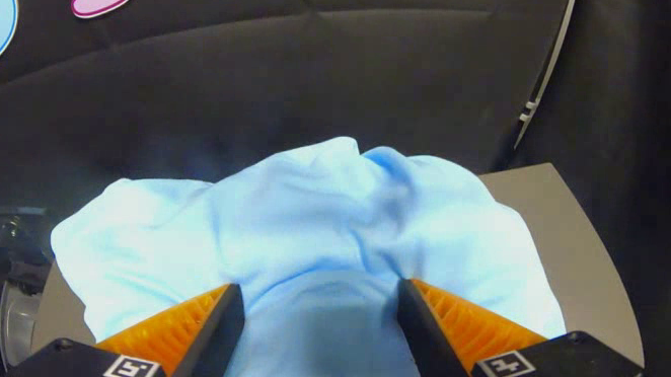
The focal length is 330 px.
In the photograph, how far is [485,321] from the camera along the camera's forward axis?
11.5cm

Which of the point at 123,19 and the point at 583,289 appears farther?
the point at 123,19

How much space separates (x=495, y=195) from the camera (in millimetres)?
216

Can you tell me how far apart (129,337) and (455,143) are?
27.20 inches

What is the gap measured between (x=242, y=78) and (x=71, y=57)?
12.53 inches

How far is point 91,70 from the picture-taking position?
1.354 feet

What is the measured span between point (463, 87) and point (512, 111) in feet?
0.52

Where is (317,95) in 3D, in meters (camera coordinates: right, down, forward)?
(-0.029, -0.176, 0.532)

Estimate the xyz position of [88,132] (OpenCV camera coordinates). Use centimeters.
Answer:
(-47.7, -11.1, 50.5)

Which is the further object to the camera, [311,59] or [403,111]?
[403,111]

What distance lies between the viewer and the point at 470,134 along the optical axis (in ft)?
2.16

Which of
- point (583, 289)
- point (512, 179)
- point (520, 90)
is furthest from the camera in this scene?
point (520, 90)

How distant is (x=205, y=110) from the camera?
520 mm

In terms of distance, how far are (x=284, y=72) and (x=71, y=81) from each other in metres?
0.39

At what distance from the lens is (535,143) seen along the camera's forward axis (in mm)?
682

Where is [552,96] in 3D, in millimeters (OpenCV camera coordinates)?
(481, -215, 589)

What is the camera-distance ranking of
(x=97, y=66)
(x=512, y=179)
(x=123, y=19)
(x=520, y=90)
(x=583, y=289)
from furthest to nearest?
1. (x=520, y=90)
2. (x=97, y=66)
3. (x=123, y=19)
4. (x=512, y=179)
5. (x=583, y=289)

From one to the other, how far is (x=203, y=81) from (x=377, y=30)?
0.29 metres

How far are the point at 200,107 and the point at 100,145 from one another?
0.799 feet

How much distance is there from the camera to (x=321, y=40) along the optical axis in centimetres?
45.4

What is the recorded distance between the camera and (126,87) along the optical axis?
1.491 feet

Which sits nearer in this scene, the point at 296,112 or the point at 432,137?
the point at 296,112

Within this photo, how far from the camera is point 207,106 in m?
0.51
